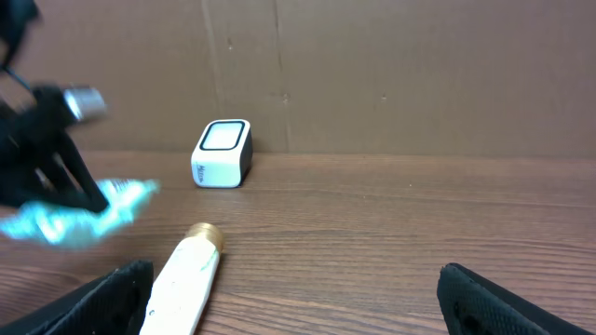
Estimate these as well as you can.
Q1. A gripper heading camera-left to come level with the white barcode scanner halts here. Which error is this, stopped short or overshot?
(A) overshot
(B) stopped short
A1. (B)

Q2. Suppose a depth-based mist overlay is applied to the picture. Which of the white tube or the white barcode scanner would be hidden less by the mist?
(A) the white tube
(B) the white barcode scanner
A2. (A)

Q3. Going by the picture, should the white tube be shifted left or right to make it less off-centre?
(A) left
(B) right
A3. (B)

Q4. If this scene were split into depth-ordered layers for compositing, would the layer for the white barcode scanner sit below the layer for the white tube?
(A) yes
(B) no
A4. (A)

